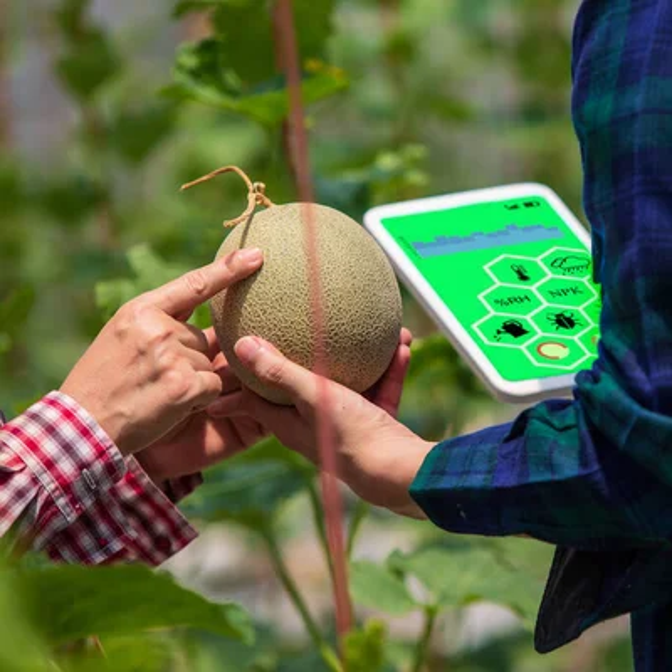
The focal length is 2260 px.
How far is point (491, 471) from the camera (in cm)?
148.0
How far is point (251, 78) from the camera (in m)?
2.32
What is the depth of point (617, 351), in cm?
143.4
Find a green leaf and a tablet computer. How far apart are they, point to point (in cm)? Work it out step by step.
Green leaf: pixel (120, 603), depth ≈ 134.7 cm
Tablet computer: pixel (501, 283), depth ≈ 170.7 cm
Gap in the image plane ≈ 30.3 cm
Depth gap = 170.7 − 134.7 = 36.0 cm
Straight-line distance = √(gap in the image plane² + depth gap²) = √(30.3² + 36.0²) = 47.1 cm
